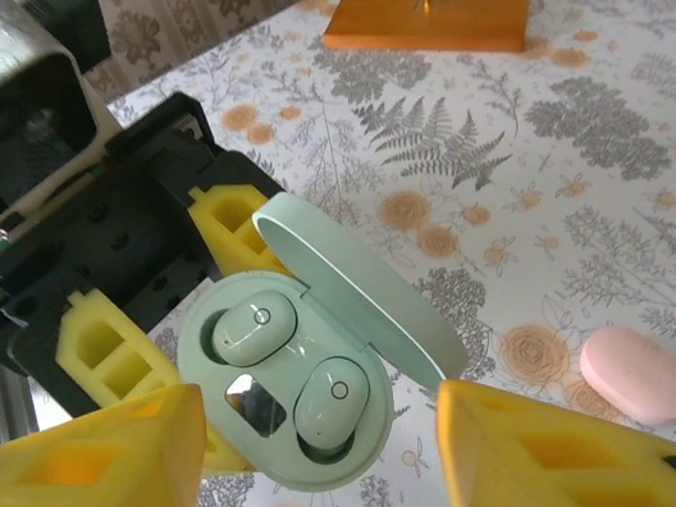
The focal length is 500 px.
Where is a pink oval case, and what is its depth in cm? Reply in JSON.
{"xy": [638, 373], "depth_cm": 27.8}
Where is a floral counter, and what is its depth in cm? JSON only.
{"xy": [567, 127], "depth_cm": 43.1}
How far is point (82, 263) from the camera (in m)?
0.15
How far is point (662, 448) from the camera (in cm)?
6.5
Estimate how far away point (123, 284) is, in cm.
16.8
